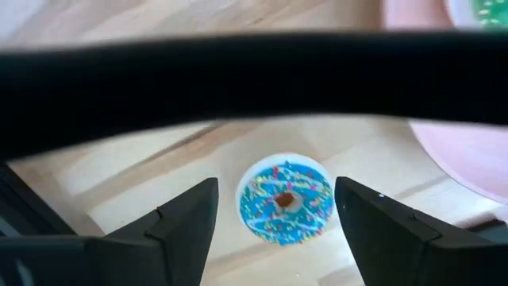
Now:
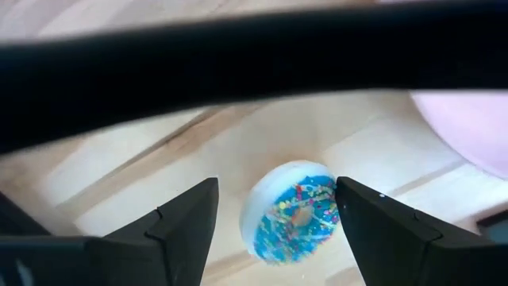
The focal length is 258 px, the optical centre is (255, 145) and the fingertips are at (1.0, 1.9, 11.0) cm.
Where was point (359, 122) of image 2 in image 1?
[356, 138]
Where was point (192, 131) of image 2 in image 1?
[209, 134]
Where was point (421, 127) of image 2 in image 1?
[411, 145]
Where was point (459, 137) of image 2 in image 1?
[445, 156]
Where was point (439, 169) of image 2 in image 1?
[425, 182]
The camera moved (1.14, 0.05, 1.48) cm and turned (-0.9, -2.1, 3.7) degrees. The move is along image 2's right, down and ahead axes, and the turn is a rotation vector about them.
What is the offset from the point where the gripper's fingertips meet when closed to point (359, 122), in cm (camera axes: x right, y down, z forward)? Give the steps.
Same point in image 1: (356, 138)
Lens distortion: small
With the camera's turn undone = (356, 138) rotated by (0.9, 2.1, -3.7) degrees = (366, 127)
Disparity in x = 366 − 359 = 7 px, too small to triangulate
Estimated depth ≈ 12.8 cm
Right of the camera = (x − centre x) × depth / focal length = (359 − 255) × 12.8 / 258 = 5.2 cm
Down from the camera = (y − centre y) × depth / focal length = (122 − 145) × 12.8 / 258 = -1.1 cm
Offset = (right, down, depth) − fingertips = (5.2, -1.1, 12.8) − (1.0, 1.9, 11.0) = (4.2, -3.0, 1.8) cm
Between the fingers? no
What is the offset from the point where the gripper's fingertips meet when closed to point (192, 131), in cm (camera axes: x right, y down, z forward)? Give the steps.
Same point in image 1: (209, 134)
Lens distortion: small
With the camera's turn undone = (209, 134) rotated by (0.9, 2.1, -3.7) degrees = (218, 133)
Disparity in x = 218 − 192 = 26 px
Pixels from centre = 218 − 255 = -37 px
Depth = (focal length × move right − pixels from centre × move ahead) / disparity = (258 × 1.14 − (-37) × 1.48) / 26 = (294.12 − (-54.76)) / 26 = 348.88 / 26 = 13.4 cm
Right of the camera = (x − centre x) × depth / focal length = (192 − 255) × 13.4 / 258 = -3.3 cm
Down from the camera = (y − centre y) × depth / focal length = (131 − 145) × 13.4 / 258 = -0.7 cm
Offset = (right, down, depth) − fingertips = (-3.3, -0.7, 13.4) − (1.0, 1.9, 11.0) = (-4.3, -2.6, 2.4) cm
Between the fingers? no
